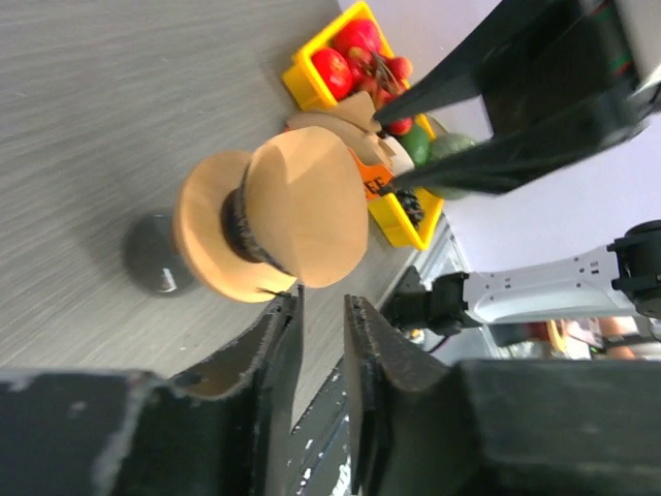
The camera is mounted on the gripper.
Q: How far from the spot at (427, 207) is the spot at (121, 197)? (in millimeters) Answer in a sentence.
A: Taking depth into account, the spot at (121, 197) and the spot at (427, 207) are 536 mm apart.
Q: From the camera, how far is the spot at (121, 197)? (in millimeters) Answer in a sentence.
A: The spot at (121, 197) sits 383 mm from the camera.
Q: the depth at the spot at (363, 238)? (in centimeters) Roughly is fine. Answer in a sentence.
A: Seen from the camera, the spot at (363, 238) lies at a depth of 31 cm.
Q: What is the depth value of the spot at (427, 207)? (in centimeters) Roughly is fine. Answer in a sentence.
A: Relative to the camera, the spot at (427, 207) sits at a depth of 76 cm.
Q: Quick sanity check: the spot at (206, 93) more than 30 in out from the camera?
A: No
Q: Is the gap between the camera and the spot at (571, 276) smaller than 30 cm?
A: No
